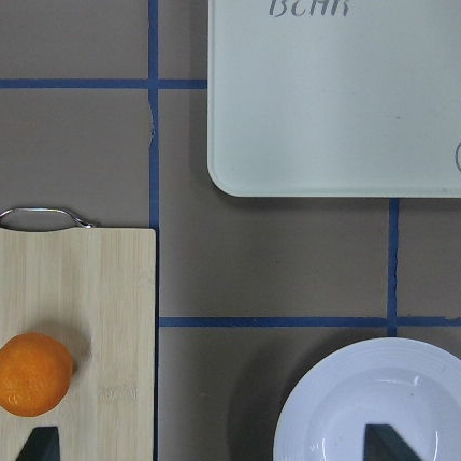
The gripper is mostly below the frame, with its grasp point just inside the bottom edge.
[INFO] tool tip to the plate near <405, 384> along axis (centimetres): 32.3
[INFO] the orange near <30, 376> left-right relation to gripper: left
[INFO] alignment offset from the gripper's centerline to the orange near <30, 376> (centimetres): left: 13.2, then down: 7.2
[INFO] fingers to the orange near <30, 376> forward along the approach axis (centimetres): 25.7
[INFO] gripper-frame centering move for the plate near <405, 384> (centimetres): right: 21.9, then down: 10.2
